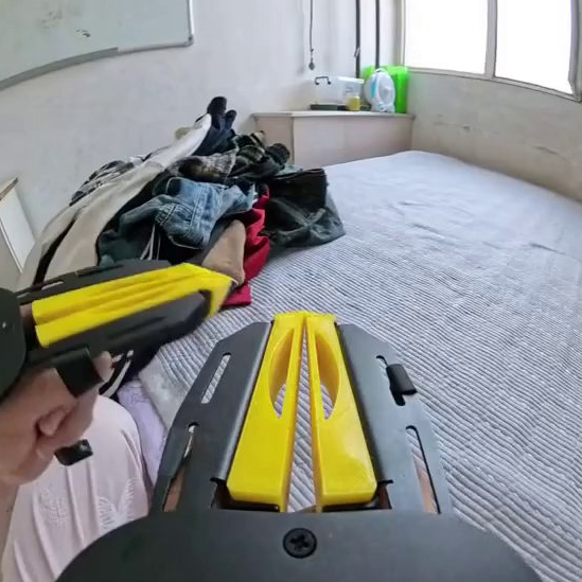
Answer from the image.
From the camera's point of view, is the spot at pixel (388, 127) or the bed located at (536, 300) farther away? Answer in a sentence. Out of the bed located at (536, 300) and the spot at pixel (388, 127), the one further from the camera is the spot at pixel (388, 127).
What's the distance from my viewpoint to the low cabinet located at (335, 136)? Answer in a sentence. Looking through the camera, the low cabinet located at (335, 136) is about 131.0 cm away.
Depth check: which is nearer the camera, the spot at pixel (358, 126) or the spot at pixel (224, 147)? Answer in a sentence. Looking at the spot at pixel (358, 126) and the spot at pixel (224, 147), what sits nearer the lens is the spot at pixel (224, 147).
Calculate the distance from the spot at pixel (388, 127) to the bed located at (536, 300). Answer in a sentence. In the real scene, the spot at pixel (388, 127) and the bed located at (536, 300) are separated by 146.6 cm, point to point.
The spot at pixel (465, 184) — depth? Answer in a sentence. The distance from the camera to the spot at pixel (465, 184) is 104.3 cm.
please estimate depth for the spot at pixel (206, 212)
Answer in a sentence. Measured from the camera, the spot at pixel (206, 212) is 40.4 cm away.
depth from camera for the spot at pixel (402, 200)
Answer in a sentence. In this image, the depth of the spot at pixel (402, 200) is roughly 83.8 cm.
